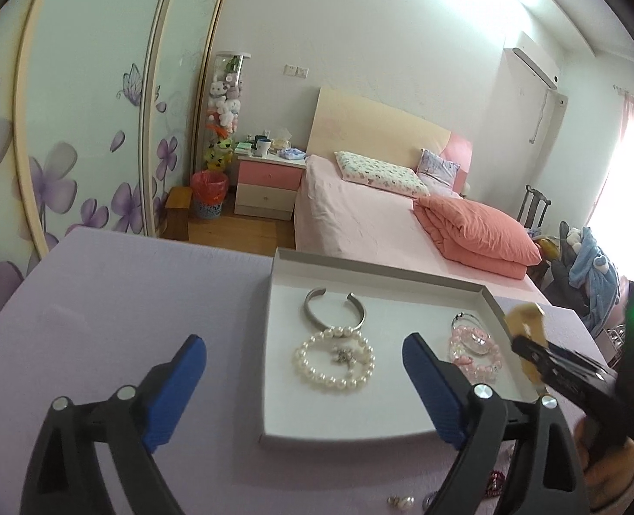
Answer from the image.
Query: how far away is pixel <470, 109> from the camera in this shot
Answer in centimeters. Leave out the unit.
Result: 187.1
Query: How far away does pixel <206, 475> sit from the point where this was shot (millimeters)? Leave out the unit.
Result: 121
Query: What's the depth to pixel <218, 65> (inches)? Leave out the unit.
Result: 55.7
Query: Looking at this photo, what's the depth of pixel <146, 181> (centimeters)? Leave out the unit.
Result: 113.9
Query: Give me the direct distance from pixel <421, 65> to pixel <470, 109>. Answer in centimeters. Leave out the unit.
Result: 63.1
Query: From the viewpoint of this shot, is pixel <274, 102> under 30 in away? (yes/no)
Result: no
